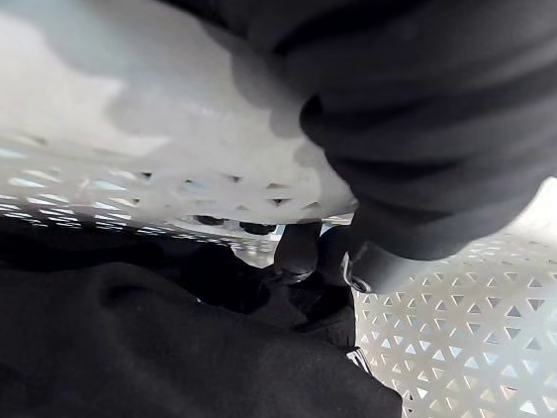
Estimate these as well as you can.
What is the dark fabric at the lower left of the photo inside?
The pale basket with triangular holes
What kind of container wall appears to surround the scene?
A perforated plastic basket
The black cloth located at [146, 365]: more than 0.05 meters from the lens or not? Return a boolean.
true
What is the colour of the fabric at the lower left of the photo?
Black
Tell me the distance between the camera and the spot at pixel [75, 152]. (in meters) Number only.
0.06
